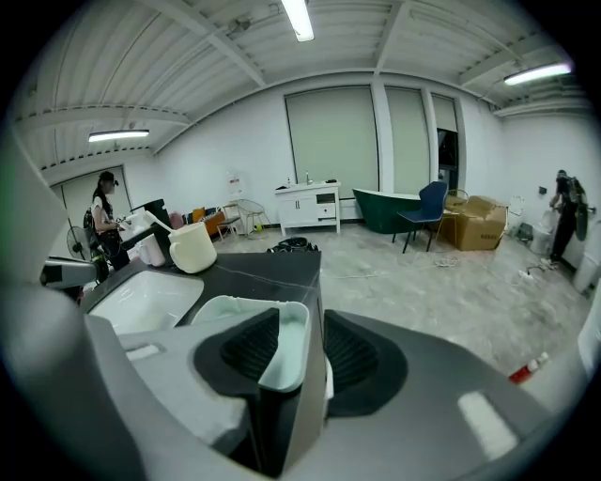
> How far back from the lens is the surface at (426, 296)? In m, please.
The surface at (426, 296) sits about 0.879 meters away.
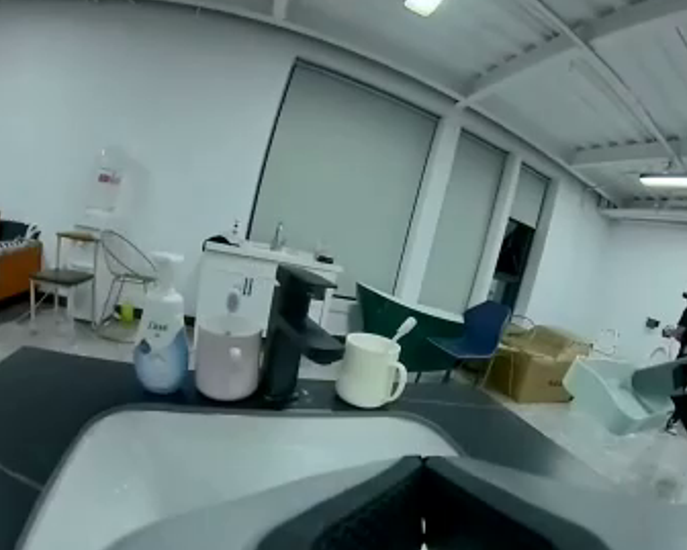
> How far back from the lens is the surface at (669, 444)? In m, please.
The surface at (669, 444) sits about 1.485 meters away.
